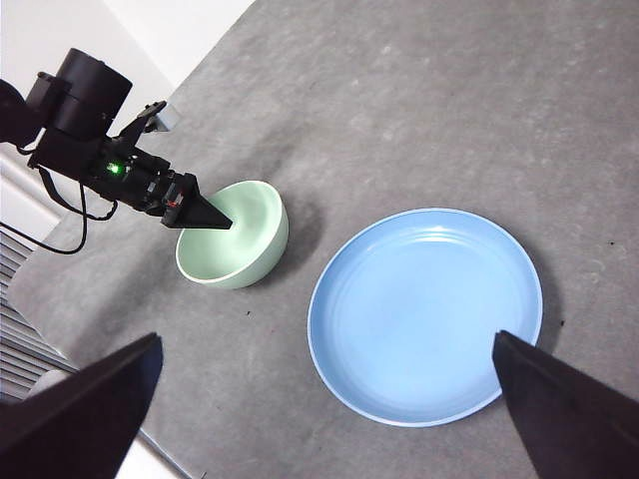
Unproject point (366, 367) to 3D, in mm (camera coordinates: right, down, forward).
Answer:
(34, 112, 389)

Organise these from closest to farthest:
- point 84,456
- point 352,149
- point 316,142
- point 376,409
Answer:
point 84,456 < point 376,409 < point 352,149 < point 316,142

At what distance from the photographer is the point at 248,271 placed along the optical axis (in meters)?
0.46

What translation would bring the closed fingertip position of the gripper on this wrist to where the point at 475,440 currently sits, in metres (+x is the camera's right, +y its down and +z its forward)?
(0.107, 0.118, 0.206)

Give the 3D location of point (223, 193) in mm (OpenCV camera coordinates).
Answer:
(-127, -55, 549)

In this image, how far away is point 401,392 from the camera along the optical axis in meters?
0.36

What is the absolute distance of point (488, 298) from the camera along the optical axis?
383mm

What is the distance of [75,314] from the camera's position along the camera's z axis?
613mm

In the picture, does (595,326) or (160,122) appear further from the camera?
(160,122)

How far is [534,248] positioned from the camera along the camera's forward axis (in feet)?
1.29

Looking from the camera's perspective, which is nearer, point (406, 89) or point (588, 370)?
point (588, 370)

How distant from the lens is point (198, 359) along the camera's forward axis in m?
0.48

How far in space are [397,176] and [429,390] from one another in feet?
0.80

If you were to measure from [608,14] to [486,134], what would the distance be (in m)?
0.21

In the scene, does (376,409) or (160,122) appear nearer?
(376,409)

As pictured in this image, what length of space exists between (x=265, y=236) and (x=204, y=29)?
0.61 m

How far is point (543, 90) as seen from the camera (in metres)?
0.49

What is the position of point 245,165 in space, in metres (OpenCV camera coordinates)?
(-0.118, -0.104, 0.643)

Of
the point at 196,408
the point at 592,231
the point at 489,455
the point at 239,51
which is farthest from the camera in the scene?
the point at 239,51

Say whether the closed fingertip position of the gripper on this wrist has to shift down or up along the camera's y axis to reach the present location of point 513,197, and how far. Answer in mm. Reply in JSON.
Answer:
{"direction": "up", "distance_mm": 69}

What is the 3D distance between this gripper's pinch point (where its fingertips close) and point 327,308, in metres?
0.31

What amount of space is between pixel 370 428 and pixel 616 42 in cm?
47.1

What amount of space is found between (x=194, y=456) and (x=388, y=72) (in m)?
0.52

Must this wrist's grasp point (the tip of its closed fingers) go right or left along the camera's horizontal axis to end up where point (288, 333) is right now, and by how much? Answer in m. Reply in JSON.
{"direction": "left", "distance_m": 0.040}

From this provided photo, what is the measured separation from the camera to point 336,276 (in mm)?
439

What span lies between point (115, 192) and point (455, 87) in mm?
404

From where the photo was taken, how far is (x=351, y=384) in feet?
1.25
